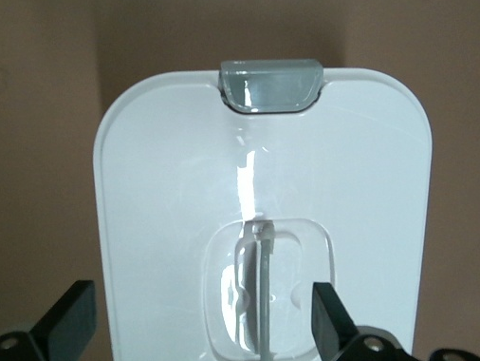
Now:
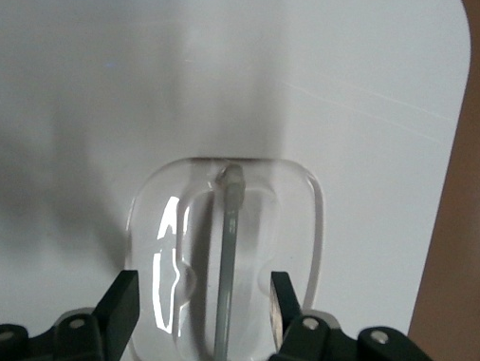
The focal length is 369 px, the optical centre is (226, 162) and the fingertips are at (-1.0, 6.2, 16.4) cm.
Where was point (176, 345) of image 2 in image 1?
[239, 342]
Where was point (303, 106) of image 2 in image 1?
[311, 184]
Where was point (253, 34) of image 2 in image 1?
[274, 145]
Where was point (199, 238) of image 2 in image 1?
[249, 271]
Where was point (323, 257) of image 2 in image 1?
[336, 280]
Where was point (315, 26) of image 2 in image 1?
[314, 134]
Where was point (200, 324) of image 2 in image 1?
[254, 328]
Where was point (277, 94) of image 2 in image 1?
[293, 179]
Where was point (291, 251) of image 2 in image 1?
[313, 276]
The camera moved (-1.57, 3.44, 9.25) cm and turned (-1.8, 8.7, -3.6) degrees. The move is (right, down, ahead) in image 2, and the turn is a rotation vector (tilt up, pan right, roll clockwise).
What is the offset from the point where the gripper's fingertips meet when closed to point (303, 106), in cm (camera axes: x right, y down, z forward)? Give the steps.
Match in image 1: (311, 184)
Lens distortion: small
Without the rotation = (311, 184) rotated by (1.8, -8.7, 3.6) degrees = (252, 175)
Shift in y = 175 - 106 = 69 px
Pixels from centre = 175 - 162 = 13 px
Depth = (focal length * move down - pixels from centre * move ahead) / shift = (369 * 3.44 - 13 * 9.25) / 69 = (1269.36 - 120.25) / 69 = 1149.11 / 69 = 16.7 cm
Right of the camera = (x - centre x) * depth / focal length = (303 - 226) * 16.7 / 369 = 3.5 cm
Down from the camera = (y - centre y) * depth / focal length = (106 - 162) * 16.7 / 369 = -2.5 cm
Offset = (right, down, depth) - fingertips = (3.5, -2.5, 16.7) - (-1.0, 6.2, 16.4) = (4.5, -8.7, 0.3) cm
Between the fingers? no
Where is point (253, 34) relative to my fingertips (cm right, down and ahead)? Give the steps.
Match in image 1: (274, 145)
Lens distortion: small
Without the rotation = (274, 145) rotated by (1.8, -8.7, 3.6) degrees = (219, 135)
Shift in y = 135 - 34 = 101 px
Pixels from centre = 135 - 162 = -27 px
Depth = (focal length * move down - pixels from centre * move ahead) / shift = (369 * 3.44 - (-27) * 9.25) / 101 = (1269.36 - (-249.75)) / 101 = 1519.11 / 101 = 15.0 cm
Right of the camera = (x - centre x) * depth / focal length = (253 - 226) * 15.0 / 369 = 1.1 cm
Down from the camera = (y - centre y) * depth / focal length = (34 - 162) * 15.0 / 369 = -5.2 cm
Offset = (right, down, depth) - fingertips = (1.1, -5.2, 15.0) - (-1.0, 6.2, 16.4) = (2.1, -11.4, -1.4) cm
Between the fingers? no
